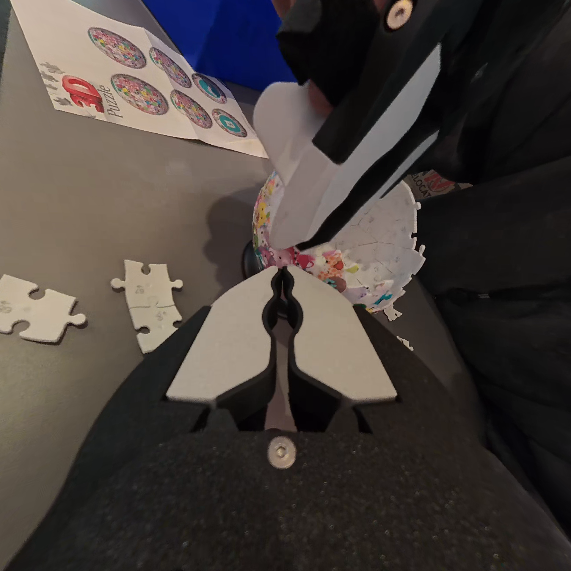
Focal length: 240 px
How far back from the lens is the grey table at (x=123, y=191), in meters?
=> ~0.169 metres.
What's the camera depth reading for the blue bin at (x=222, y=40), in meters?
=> ~0.282 metres.
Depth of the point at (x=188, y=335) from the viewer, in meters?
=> ~0.082 metres.
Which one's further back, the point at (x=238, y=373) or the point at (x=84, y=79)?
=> The point at (x=84, y=79).
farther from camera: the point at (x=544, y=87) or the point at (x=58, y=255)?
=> The point at (x=544, y=87).
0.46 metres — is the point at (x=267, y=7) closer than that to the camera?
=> Yes.
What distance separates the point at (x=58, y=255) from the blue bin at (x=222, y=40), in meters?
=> ~0.317 metres.
